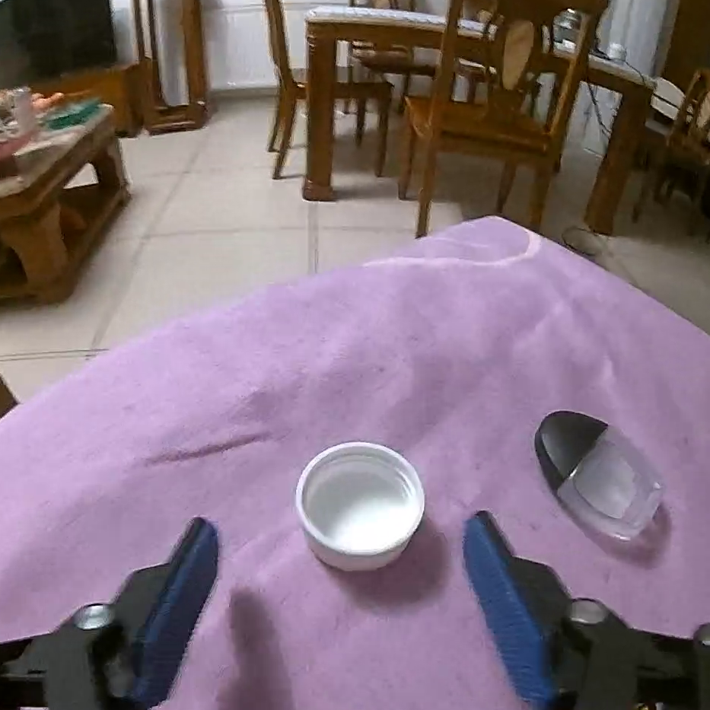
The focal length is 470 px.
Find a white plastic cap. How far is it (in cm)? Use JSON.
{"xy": [360, 504], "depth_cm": 14.2}
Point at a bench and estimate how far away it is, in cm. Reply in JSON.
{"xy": [428, 355], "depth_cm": 18.5}
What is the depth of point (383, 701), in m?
0.11
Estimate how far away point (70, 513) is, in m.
0.13
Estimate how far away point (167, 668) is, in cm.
7.6
